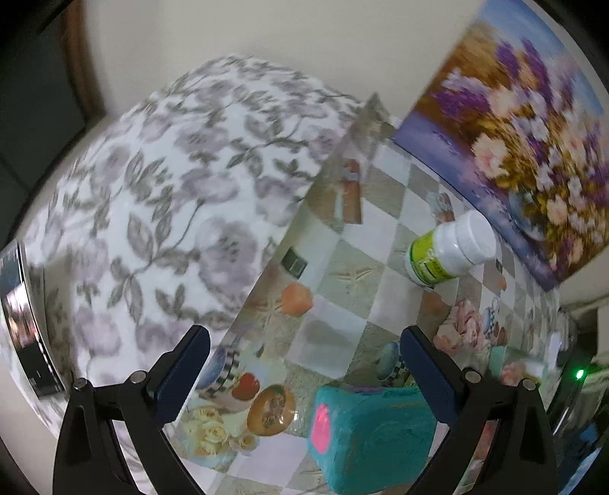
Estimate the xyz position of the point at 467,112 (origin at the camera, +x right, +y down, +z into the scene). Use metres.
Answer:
(0.246, -0.224, 0.232)

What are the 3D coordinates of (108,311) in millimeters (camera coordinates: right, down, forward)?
(-185, 47, 161)

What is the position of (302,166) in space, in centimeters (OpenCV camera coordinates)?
(-0.1, -11.3, 26.3)

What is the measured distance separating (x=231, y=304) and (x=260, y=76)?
0.379m

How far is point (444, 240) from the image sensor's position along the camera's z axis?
0.635ft

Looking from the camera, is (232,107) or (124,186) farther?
(232,107)

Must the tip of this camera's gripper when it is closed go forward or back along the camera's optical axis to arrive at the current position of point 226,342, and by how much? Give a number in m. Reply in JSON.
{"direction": "forward", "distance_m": 0.035}

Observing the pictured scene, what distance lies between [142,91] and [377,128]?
707 mm

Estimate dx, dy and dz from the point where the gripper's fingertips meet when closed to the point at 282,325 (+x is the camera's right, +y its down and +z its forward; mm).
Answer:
(-18, 20, 65)

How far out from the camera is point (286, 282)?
0.668 feet

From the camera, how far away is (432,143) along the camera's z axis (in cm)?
29.9

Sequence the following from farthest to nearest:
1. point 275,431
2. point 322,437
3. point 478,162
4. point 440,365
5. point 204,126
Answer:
1. point 478,162
2. point 204,126
3. point 275,431
4. point 322,437
5. point 440,365

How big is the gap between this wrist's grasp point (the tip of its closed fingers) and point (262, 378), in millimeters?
86

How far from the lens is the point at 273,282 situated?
195mm

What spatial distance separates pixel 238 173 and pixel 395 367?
270mm

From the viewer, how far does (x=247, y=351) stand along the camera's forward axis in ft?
0.582

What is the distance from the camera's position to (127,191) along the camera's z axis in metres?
0.199

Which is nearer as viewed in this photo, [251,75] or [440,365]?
[440,365]

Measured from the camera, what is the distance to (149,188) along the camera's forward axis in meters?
0.207

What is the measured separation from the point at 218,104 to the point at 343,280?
0.297 metres

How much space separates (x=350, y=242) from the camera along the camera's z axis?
0.801 feet

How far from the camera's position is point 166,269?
0.623ft

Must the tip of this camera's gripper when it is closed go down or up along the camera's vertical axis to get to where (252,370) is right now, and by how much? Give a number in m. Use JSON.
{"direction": "down", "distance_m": 0.055}

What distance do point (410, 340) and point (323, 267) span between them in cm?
13.6

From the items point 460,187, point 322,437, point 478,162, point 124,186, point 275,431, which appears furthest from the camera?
point 460,187

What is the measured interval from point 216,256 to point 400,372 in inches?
8.76

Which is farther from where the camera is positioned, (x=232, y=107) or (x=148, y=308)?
(x=232, y=107)
